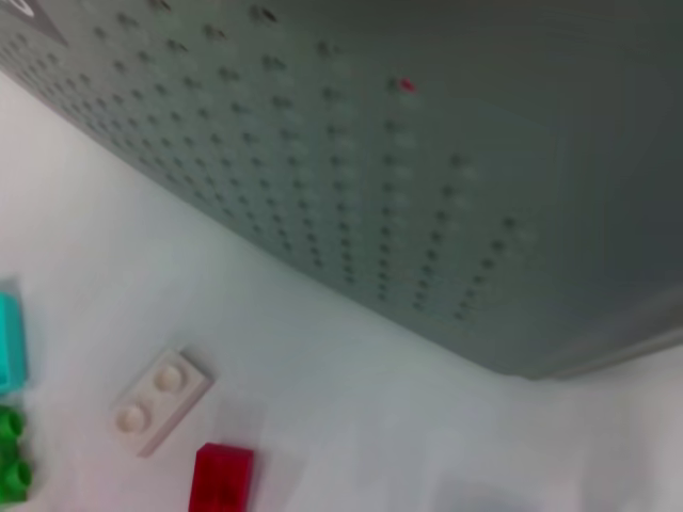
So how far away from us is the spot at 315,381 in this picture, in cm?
About 20.8 cm.
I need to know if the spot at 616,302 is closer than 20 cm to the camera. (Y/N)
Y
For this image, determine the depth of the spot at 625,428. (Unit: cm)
Approximately 20.0 cm.
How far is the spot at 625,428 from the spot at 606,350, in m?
About 0.083 m apart.
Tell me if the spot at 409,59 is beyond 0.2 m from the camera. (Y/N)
N
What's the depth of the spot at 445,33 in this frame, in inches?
Looks like 2.8 in.
